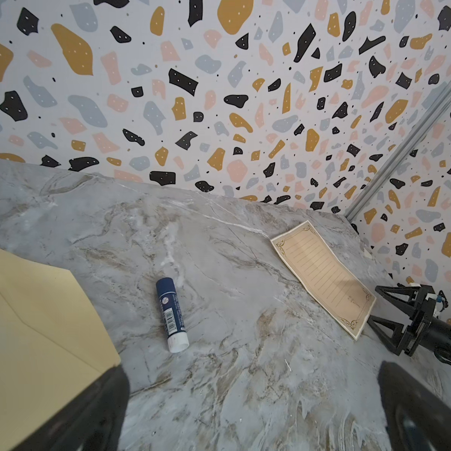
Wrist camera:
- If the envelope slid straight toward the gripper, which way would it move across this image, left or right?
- Right
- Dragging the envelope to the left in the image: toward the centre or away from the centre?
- Away from the centre
